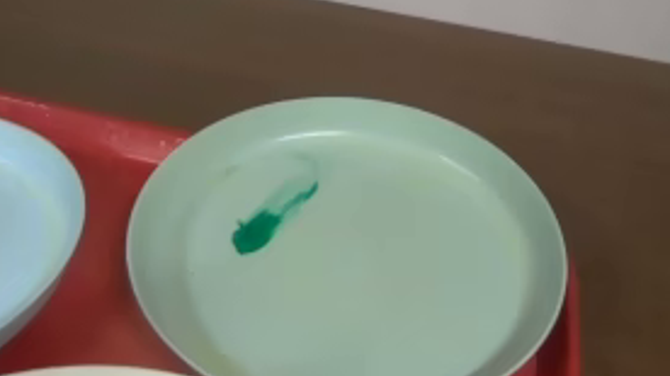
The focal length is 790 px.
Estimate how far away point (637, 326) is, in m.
0.354
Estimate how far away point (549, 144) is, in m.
0.486
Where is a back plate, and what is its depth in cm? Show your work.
Pixel: (348, 251)
Edges: (127, 260), (566, 260)
Size in the image = 566 - 127 = 439 px
True size ≈ 18.7 cm
Depth = focal length * true size / size in the image = 790 * 18.7 / 439 = 33.7 cm
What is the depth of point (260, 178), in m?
0.389
